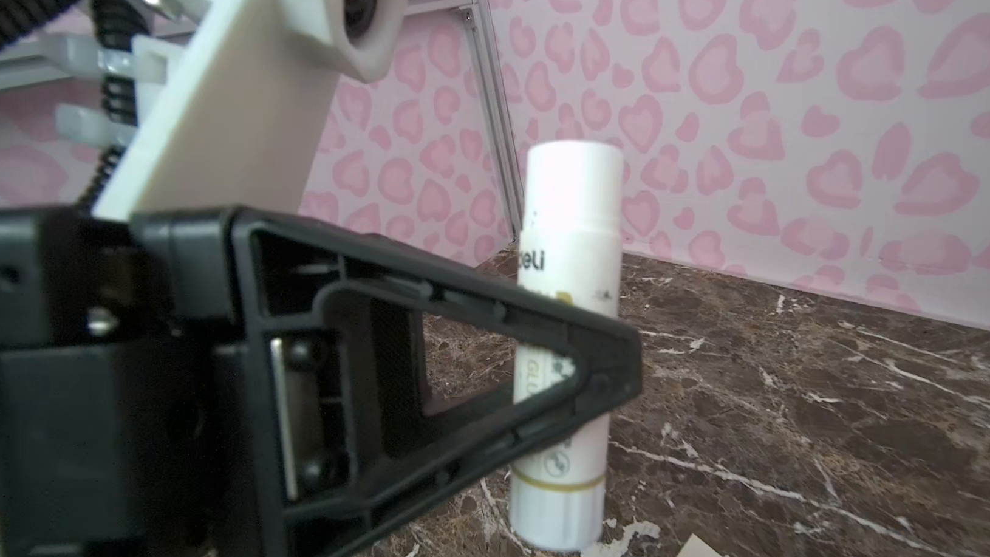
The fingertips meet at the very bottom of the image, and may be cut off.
Query: How far vertically does the white glue stick at x=569, y=240 sit from the gripper's forward line, in the gripper's own frame? Round it.
Result: 6 cm up
Query: Side offset from my fingertips to the white glue stick at x=569, y=240? Round it.
Result: 1 cm to the right
Query: what's the forward distance to the white glue stick at x=569, y=240 from the fingertips along the gripper's axis
Round it.
Result: 3 cm
